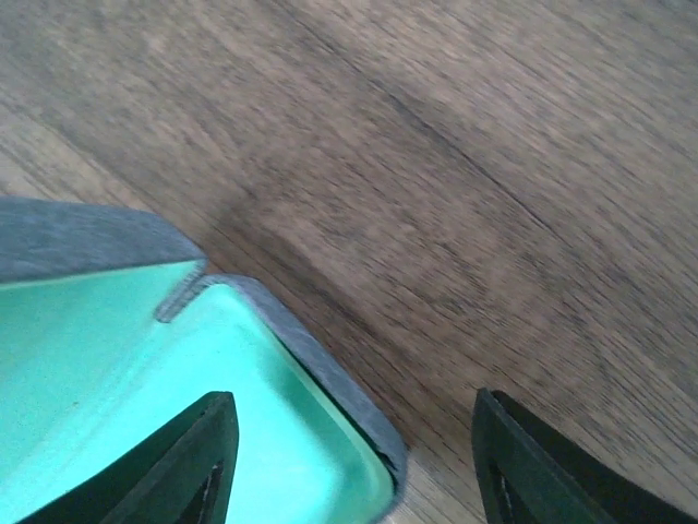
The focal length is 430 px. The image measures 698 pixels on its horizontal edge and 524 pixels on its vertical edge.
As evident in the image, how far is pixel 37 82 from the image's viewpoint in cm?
13.0

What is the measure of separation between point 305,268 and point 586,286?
2.67 inches

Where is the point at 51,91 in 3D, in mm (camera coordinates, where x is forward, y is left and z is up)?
(129, 90, 52)

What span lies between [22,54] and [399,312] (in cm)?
14.0

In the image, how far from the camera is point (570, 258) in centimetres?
9.9

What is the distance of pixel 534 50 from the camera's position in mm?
100

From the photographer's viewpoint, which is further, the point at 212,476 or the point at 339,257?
the point at 339,257

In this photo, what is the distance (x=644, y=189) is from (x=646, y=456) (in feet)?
0.198

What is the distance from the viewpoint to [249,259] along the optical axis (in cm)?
11.5

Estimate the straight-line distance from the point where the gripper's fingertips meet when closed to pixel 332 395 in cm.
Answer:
0.8

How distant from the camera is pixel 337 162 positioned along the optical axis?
0.110m

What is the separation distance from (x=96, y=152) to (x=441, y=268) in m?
0.105

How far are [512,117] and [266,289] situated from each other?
0.246 ft

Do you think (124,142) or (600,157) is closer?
(600,157)

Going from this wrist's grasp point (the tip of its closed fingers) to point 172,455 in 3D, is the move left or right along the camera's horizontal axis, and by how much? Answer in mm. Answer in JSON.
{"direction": "left", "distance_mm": 28}

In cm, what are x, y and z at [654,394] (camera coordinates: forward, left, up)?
(9.5, -6.9, -3.0)

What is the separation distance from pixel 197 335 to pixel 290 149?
0.055 metres

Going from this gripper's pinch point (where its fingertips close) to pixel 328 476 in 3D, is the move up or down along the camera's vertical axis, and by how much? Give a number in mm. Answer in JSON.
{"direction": "down", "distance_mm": 20}

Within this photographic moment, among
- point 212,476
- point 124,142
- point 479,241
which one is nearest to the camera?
point 212,476

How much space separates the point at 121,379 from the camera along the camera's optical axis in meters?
0.113

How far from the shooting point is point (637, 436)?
0.314 ft

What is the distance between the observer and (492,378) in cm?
10.2

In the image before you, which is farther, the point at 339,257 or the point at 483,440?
the point at 339,257

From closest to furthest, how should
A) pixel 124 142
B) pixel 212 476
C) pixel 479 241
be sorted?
pixel 212 476 → pixel 479 241 → pixel 124 142

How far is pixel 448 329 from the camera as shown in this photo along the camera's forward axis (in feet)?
0.342

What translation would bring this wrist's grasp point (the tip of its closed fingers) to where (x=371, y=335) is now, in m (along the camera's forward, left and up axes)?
(0.013, -0.005, 0.016)

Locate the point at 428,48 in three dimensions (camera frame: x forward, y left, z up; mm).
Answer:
(105, -20, 53)
